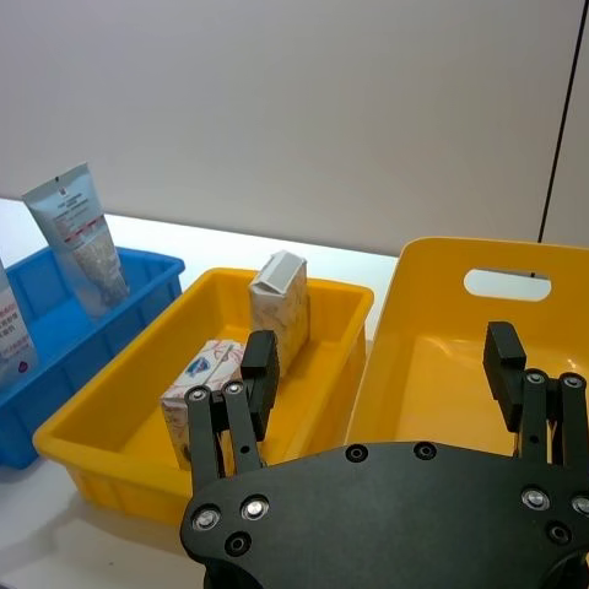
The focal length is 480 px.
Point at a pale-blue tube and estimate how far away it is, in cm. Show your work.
Location: (80, 233)
Endpoints: (56, 257), (108, 230)
Span in pixels = √((108 − 56)² + (257 − 230)²) = 59 px
Actual span ≈ 5.4 cm
Depth = focal length × actual span / span in pixels = 480 × 5.4 / 59 = 43.9 cm
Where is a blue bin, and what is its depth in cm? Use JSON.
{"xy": [139, 275], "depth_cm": 53.0}
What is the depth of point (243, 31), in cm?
57.6
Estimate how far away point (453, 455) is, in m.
0.12
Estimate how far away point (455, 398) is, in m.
0.45
